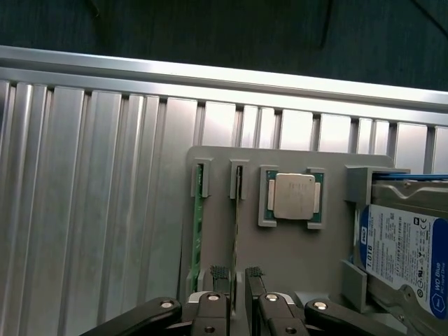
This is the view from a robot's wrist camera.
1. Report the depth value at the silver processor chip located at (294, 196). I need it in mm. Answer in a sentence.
The distance between the lens and the silver processor chip located at (294, 196) is 261 mm.
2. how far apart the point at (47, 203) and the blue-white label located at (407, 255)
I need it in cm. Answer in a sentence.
A string stretched from the point at (47, 203) to the blue-white label located at (407, 255) would measure 32.2 cm.
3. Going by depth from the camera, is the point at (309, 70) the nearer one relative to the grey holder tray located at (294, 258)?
Nope.
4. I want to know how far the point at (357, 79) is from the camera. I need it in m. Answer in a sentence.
The estimated depth of the point at (357, 79) from the camera is 1.154 m.
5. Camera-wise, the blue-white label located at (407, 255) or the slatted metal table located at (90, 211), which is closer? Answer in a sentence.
Of the blue-white label located at (407, 255) and the slatted metal table located at (90, 211), the lower depth value goes to the blue-white label.
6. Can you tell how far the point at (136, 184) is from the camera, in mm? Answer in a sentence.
Looking through the camera, the point at (136, 184) is about 280 mm away.
